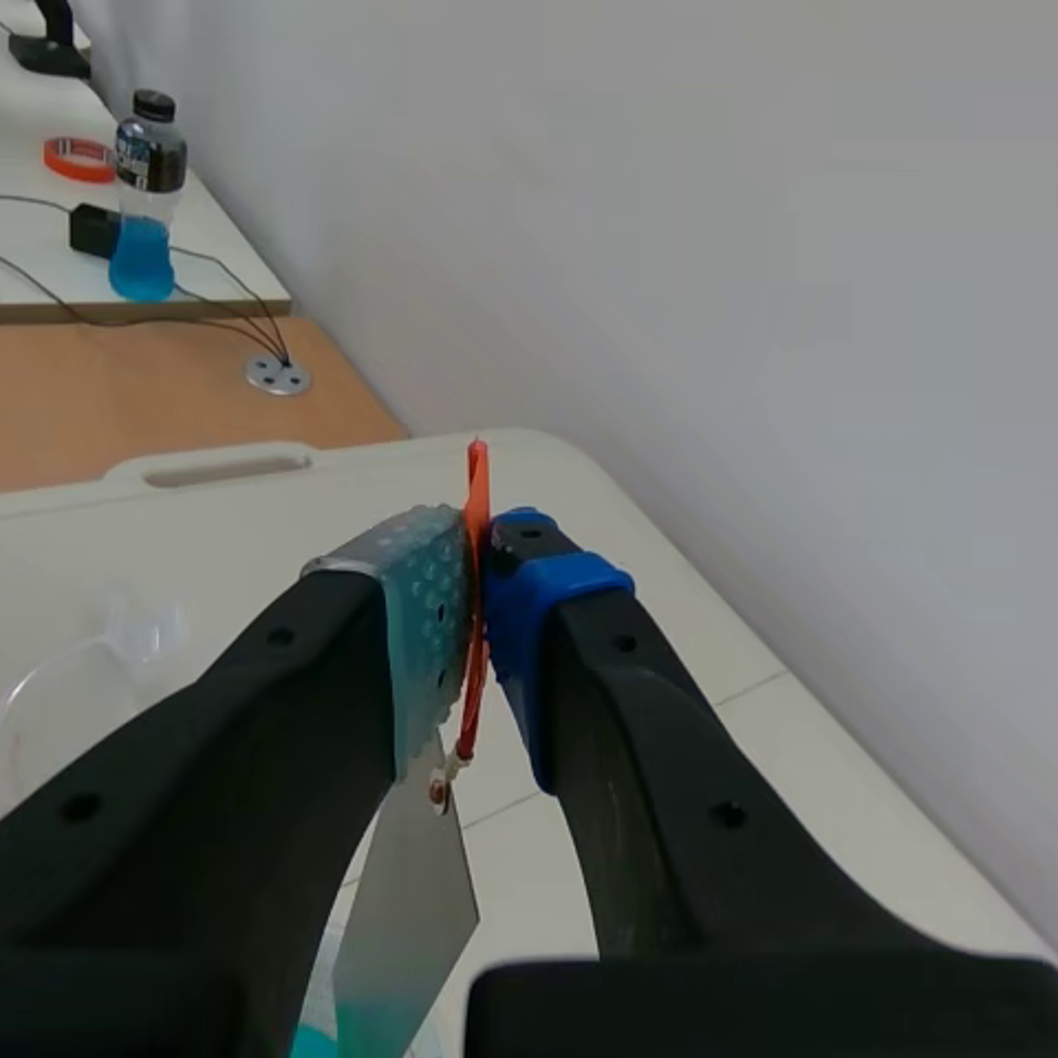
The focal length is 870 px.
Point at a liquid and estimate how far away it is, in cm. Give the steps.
Pixel: (139, 270)
Opposite edges: (141, 217), (141, 300)
Size in the image = 300 - 217 = 83 px
Actual size ≈ 9.3 cm
Depth = focal length * actual size / size in the image = 870 * 9.3 / 83 = 97.5 cm
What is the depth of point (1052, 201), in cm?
48.2
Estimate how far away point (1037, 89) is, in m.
0.476
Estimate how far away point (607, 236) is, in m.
0.726
